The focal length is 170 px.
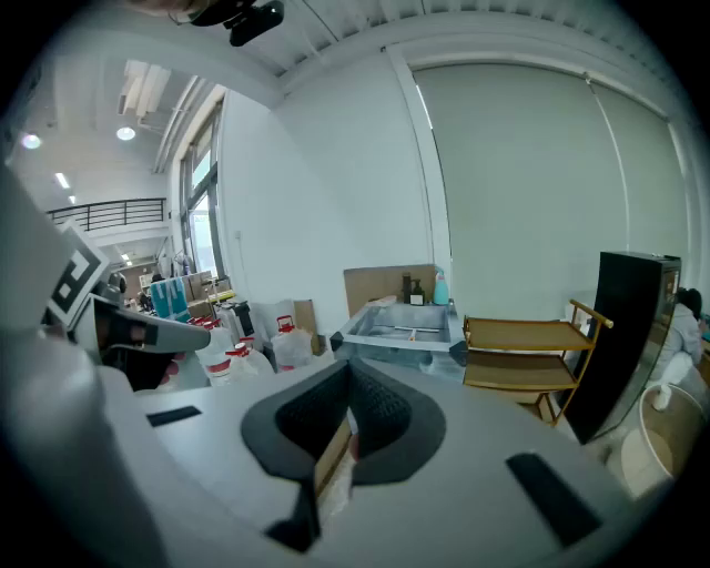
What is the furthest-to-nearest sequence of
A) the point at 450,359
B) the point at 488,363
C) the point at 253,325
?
the point at 253,325 > the point at 488,363 > the point at 450,359

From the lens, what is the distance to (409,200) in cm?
89.4

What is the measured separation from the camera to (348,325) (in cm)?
75.0

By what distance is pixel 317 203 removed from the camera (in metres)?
1.129

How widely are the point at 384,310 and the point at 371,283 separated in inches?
8.66

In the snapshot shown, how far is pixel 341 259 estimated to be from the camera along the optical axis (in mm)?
1154

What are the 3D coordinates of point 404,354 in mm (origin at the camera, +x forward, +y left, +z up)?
(533, -167, -250)

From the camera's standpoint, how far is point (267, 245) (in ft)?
4.660

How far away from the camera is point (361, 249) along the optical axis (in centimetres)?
108.0

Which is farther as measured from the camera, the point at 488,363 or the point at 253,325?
the point at 253,325

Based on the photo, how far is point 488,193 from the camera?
84.8cm

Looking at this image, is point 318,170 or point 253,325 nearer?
point 318,170

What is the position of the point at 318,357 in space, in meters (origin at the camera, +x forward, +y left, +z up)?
(1.309, 0.304, -0.640)

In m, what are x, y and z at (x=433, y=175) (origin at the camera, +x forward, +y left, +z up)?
(0.793, -0.432, 0.586)

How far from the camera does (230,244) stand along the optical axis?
168.8cm

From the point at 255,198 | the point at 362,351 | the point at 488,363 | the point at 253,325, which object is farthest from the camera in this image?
the point at 255,198

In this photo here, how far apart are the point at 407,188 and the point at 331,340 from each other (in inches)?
35.78

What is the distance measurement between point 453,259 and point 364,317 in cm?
73.0

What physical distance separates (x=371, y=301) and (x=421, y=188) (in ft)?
2.430

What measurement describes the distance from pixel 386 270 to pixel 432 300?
323 millimetres

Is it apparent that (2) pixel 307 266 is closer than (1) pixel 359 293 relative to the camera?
No

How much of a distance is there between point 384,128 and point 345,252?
2.826ft

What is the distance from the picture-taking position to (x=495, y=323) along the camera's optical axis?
770 millimetres
